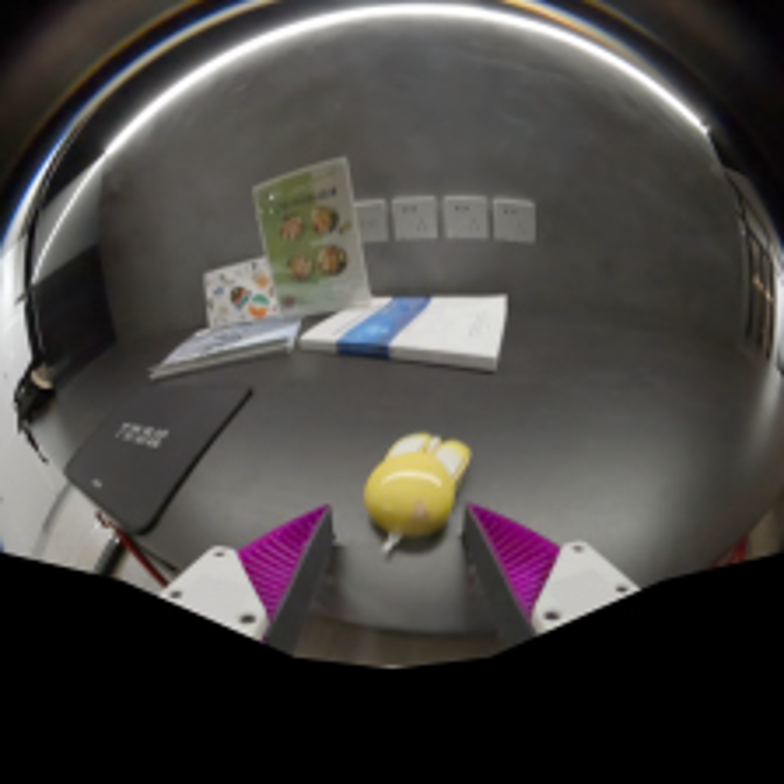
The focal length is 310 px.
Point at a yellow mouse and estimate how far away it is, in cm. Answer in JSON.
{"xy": [414, 488], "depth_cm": 17.8}
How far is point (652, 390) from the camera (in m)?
0.30
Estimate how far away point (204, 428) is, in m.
0.30
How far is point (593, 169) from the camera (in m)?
0.41
